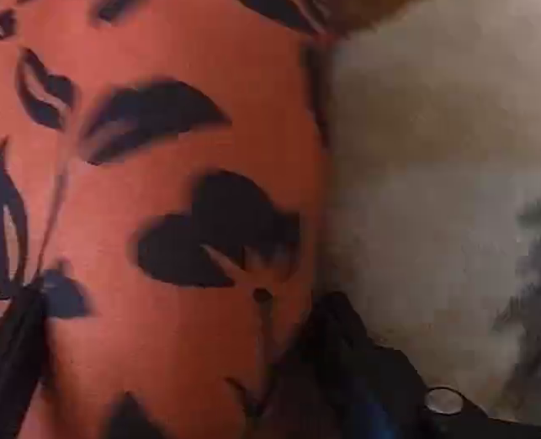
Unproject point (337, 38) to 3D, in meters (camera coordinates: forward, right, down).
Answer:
(0.139, 0.020, -0.050)

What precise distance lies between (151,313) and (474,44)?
10.2 centimetres

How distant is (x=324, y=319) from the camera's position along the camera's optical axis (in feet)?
0.349

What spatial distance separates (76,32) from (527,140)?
0.367 ft

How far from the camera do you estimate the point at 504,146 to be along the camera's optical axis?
0.115 m

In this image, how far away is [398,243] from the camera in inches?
4.77

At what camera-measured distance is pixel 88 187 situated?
96mm

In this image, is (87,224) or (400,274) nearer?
(87,224)

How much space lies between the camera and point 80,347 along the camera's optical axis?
8.8 cm

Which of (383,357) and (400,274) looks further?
(400,274)

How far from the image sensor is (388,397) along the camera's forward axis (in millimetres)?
84

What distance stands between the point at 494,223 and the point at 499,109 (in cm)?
2.8

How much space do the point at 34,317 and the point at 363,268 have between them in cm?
7.5

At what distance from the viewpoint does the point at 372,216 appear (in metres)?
0.125

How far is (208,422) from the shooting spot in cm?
8.5

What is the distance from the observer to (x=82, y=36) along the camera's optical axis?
0.109 metres

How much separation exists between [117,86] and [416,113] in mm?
73

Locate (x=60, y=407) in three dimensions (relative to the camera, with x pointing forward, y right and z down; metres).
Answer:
(0.087, -0.038, 0.036)

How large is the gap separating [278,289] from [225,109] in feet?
0.115

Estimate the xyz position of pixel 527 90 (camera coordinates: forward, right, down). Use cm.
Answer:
(11.5, 6.5, -3.0)
